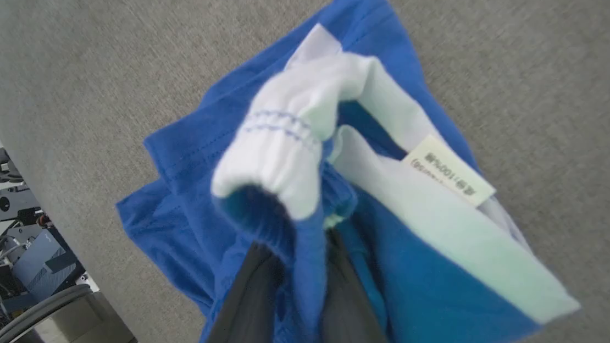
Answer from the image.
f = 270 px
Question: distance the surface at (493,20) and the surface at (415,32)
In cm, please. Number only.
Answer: 3.5

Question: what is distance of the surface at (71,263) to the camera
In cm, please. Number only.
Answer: 39.6

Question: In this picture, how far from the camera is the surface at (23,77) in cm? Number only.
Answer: 16.3

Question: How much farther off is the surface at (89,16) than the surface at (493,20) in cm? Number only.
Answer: 2.6

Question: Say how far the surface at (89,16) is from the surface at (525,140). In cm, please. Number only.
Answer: 23.5

